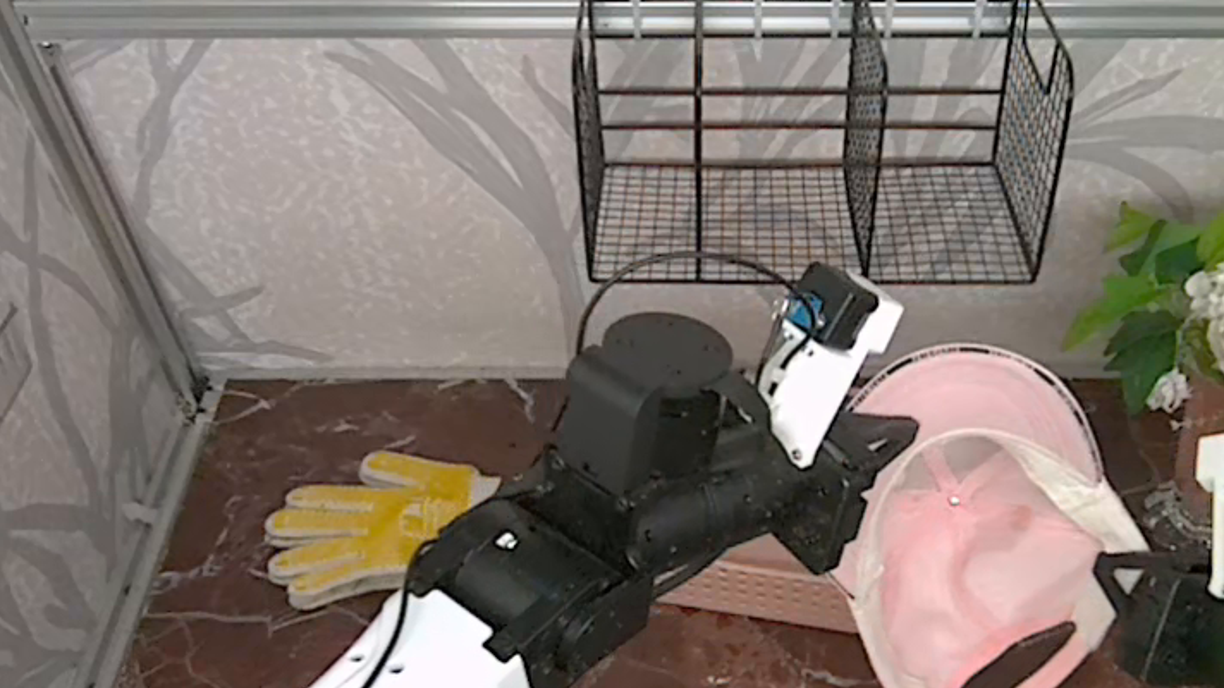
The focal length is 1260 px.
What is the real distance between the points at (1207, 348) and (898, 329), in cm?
36.2
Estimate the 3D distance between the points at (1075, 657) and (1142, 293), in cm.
28.5
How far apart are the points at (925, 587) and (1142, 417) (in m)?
0.21
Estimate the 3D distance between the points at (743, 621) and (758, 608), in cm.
2.4
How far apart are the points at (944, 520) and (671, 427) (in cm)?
37.0
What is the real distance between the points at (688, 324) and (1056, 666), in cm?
38.1
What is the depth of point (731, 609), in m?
1.04
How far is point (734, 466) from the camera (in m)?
0.61
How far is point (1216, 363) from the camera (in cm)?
87.2
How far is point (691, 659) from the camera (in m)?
1.03
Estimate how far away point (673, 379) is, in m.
0.53
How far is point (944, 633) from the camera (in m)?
0.85
